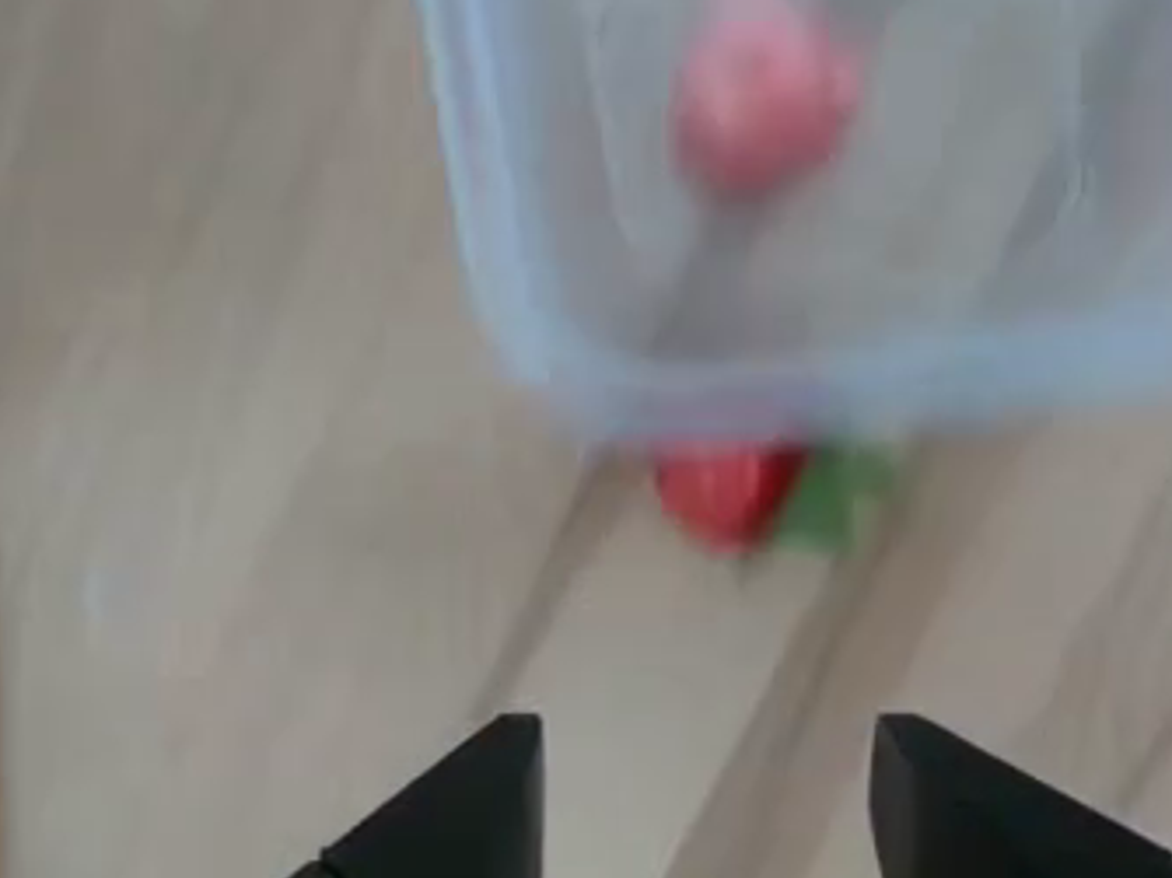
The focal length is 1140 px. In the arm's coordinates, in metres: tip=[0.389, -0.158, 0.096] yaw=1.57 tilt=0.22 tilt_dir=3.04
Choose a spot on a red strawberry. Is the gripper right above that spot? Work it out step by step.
Red strawberry: at (725, 480)
Spot straight below the gripper: (660, 614)
Gap right in the image ~ 0.010 m
Gap up in the image ~ 0.025 m
Image right, in the arm's axes = (cos(yaw), sin(yaw)) = (cos(1.57), sin(1.57)) = (0.001, 1.000)
Image up, in the arm's axes = (-sin(yaw), cos(yaw)) = (-1.000, 0.001)
Move = gap right * image right + gap up * image up = 0.010 * (0.001, 1.000) + 0.025 * (-1.000, 0.001) = (-0.025, 0.010) m
Goal = tip + move = (0.389, -0.158) + (-0.025, 0.010) = (0.364, -0.148) m
Length of the move = sqrt((-0.025)**2 + 0.010**2) = 0.027 m
Lined up (within 0.02 m)? 0.027 >= 0.02, so no
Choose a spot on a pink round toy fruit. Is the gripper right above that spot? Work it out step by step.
Pink round toy fruit: at (771, 75)
Spot straight below the gripper: (660, 614)
Gap right in the image ~ 0.018 m
Gap up in the image ~ 0.093 m
Image right, in the arm's axes = (cos(yaw), sin(yaw)) = (cos(1.57), sin(1.57)) = (0.001, 1.000)
Image up, in the arm's axes = (-sin(yaw), cos(yaw)) = (-1.000, 0.001)
Move = gap right * image right + gap up * image up = 0.018 * (0.001, 1.000) + 0.093 * (-1.000, 0.001) = (-0.093, 0.018) m
Goal = tip + move = (0.389, -0.158) + (-0.093, 0.018) = (0.296, -0.140) m
Length of the move = sqrt((-0.093)**2 + 0.018**2) = 0.095 m
Lined up (within 0.02 m)? 0.095 >= 0.02, so no
